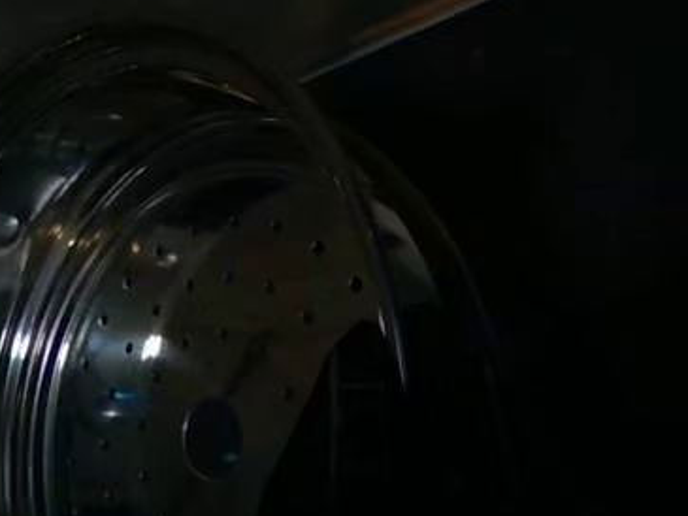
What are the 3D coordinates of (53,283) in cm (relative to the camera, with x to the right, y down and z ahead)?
(-7.7, 0.7, 19.7)

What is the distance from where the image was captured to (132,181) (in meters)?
0.19

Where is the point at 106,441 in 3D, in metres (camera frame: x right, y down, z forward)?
(-0.062, 0.048, 0.193)

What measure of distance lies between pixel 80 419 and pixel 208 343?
45 mm

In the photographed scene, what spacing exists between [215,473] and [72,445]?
0.154 feet

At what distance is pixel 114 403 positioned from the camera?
193 millimetres

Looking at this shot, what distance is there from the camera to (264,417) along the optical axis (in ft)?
0.55

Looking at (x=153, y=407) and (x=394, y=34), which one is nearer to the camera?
(x=153, y=407)

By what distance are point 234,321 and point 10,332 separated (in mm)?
66

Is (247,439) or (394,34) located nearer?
(247,439)

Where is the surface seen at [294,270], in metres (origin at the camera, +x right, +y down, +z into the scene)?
(-0.011, 0.003, 0.167)

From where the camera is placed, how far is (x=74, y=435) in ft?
0.64

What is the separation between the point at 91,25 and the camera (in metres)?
0.16

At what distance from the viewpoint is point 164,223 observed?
0.19 metres

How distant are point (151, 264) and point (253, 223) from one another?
1.33 inches

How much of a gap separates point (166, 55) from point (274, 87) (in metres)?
0.04

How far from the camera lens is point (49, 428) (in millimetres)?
197

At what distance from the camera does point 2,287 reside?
7.71 inches

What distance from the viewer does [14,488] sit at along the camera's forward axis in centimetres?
19.3

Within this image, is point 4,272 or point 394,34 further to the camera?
point 394,34

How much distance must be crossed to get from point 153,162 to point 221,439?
0.07 m
